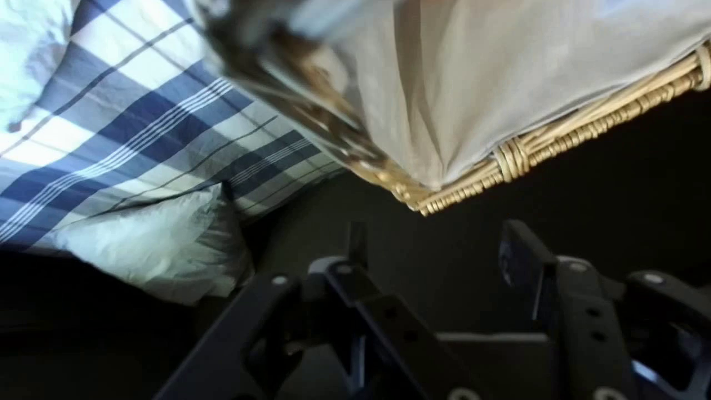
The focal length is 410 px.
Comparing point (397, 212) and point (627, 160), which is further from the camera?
point (397, 212)

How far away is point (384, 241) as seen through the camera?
4.224 feet

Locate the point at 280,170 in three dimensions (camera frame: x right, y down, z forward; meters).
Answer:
(-0.222, -0.088, 1.163)

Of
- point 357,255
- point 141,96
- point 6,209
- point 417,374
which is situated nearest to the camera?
point 417,374

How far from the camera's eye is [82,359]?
1.200 metres

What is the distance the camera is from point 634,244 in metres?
0.909

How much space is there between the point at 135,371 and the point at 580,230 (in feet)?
4.488

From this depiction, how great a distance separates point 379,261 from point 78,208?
83.5 centimetres

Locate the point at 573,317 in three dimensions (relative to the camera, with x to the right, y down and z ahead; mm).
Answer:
(49, 27, 93)

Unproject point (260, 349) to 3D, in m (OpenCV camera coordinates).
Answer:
(-0.023, 0.034, 0.094)

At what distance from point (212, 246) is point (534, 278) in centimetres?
120.9

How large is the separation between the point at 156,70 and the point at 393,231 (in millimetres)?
795

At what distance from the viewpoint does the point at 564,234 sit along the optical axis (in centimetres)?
99.4

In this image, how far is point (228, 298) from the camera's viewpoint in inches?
59.90

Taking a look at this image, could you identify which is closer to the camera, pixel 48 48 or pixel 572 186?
pixel 48 48

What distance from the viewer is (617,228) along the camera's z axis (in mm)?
932

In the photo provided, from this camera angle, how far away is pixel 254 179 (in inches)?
45.53

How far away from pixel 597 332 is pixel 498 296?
104.2 centimetres

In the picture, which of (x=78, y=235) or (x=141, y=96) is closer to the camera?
(x=141, y=96)

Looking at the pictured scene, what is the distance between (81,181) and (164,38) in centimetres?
46.7

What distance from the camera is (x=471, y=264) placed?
44.04 inches

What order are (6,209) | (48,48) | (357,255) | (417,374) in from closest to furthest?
(417,374)
(357,255)
(48,48)
(6,209)

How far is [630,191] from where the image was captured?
93.1 cm
